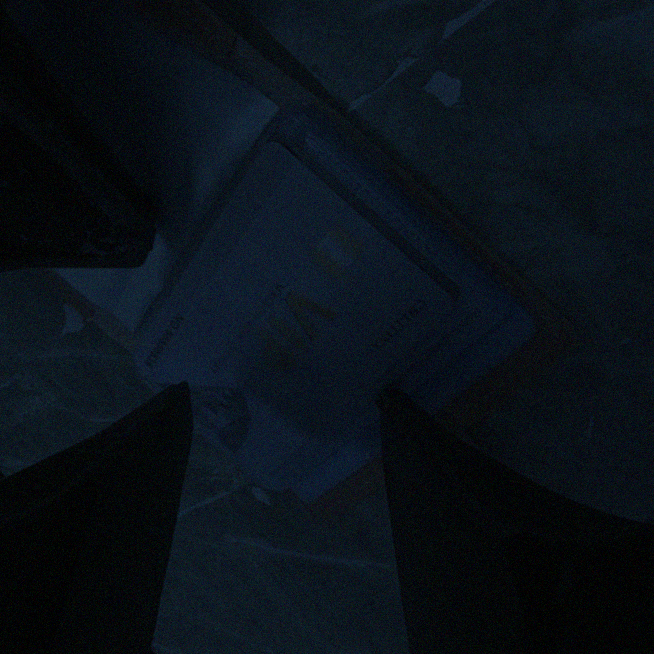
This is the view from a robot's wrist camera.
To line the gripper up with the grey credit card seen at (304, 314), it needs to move 0.5 centimeters right.
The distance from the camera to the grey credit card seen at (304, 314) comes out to 14.3 centimeters.
